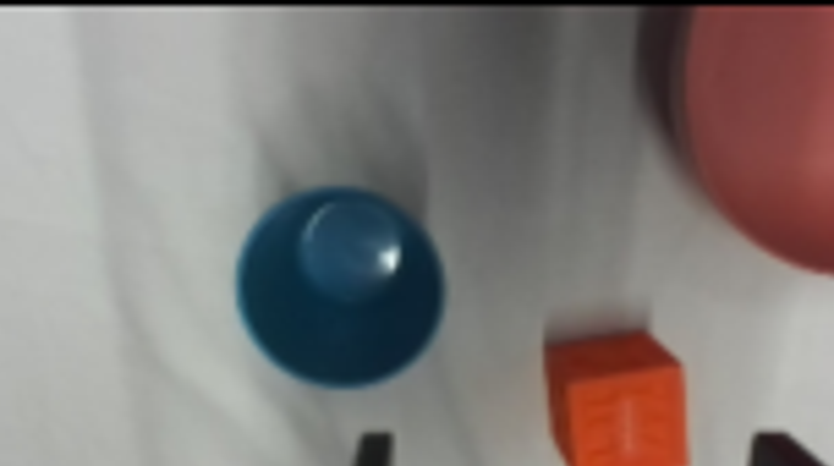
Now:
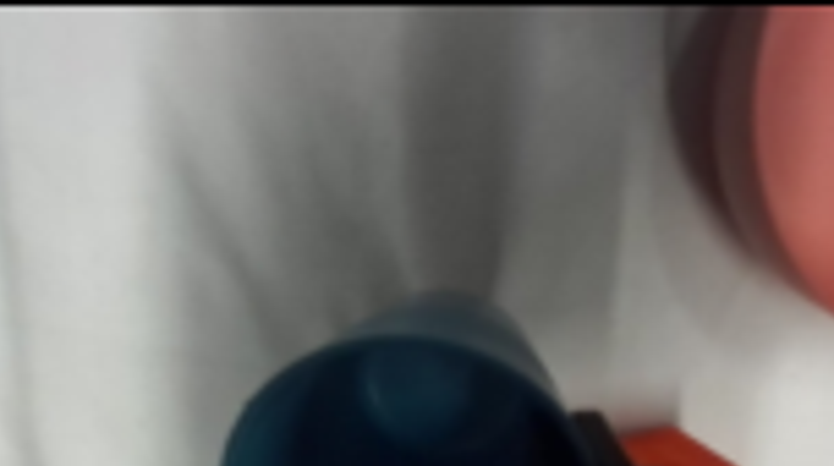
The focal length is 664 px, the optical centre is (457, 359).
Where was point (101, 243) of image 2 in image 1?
[198, 187]
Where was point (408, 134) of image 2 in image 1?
[429, 99]
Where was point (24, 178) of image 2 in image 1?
[141, 137]
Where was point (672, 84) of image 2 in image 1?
[644, 54]
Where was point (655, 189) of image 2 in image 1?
[629, 141]
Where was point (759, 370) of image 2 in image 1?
[713, 289]
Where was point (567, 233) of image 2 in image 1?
[556, 177]
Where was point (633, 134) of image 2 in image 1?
[611, 96]
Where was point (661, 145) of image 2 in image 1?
[634, 104]
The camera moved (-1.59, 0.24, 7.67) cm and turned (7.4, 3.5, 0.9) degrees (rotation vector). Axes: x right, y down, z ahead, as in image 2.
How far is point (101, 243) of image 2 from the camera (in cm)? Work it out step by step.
Match in image 1: (198, 187)
Lens distortion: small
Corrected for the turn = (198, 187) rotated by (-7.4, -3.5, -0.9) degrees = (155, 277)
Disparity in x = 155 - 101 = 54 px
Pixels from centre = 155 - 457 = -302 px
Depth = (focal length * move right - pixels from centre * move ahead) / disparity = (664 * (-1.59) - (-302) * 7.67) / 54 = (-1055.76 - (-2316.34)) / 54 = 1260.58 / 54 = 23.3 cm
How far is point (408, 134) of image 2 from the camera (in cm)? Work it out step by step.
Match in image 1: (429, 99)
Lens distortion: small
Corrected for the turn = (429, 99) rotated by (-7.4, -3.5, -0.9) degrees = (387, 193)
Disparity in y = 193 - 134 = 59 px
Pixels from centre = 193 - 359 = -166 px
Depth = (focal length * move down - pixels from centre * move ahead) / disparity = (664 * 0.24 - (-166) * 7.67) / 59 = (159.36 - (-1273.22)) / 59 = 1432.58 / 59 = 24.3 cm
